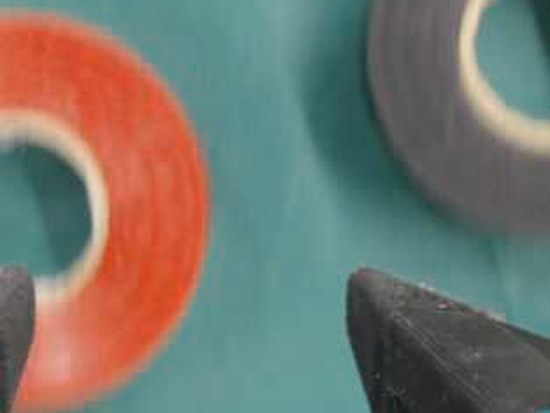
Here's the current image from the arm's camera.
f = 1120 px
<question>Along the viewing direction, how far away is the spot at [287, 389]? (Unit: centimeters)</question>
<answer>~23.3 cm.</answer>
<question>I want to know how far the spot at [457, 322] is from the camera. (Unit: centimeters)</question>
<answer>~13.3 cm.</answer>
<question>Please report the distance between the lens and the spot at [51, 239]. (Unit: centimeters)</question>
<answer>~23.1 cm.</answer>
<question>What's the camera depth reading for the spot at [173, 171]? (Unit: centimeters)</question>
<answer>~21.3 cm.</answer>
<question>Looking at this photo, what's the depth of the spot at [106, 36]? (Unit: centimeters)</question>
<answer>~23.0 cm.</answer>
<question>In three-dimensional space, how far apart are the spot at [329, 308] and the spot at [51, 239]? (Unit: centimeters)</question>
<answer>~5.9 cm.</answer>
